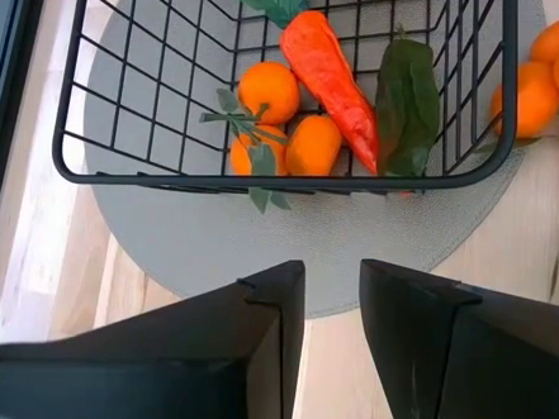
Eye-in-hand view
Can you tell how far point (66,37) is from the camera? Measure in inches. 16.2 in
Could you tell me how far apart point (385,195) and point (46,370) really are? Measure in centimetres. 26.6 cm
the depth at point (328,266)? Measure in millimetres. 286 mm
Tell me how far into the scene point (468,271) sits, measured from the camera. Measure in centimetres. 25.9 cm
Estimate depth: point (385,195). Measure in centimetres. 28.3 cm
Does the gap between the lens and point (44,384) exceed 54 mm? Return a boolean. false
